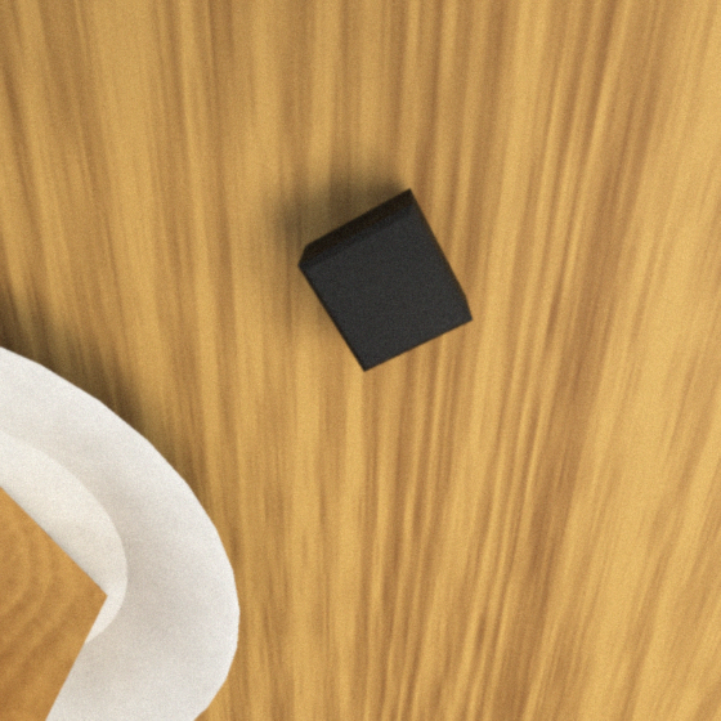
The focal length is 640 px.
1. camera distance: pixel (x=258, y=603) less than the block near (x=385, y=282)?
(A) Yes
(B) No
B
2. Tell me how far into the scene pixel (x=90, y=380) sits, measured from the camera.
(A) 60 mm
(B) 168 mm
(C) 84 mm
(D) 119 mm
B
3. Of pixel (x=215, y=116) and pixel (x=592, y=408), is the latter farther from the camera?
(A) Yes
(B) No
A
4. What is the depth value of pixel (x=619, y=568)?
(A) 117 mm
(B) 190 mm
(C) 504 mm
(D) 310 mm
B
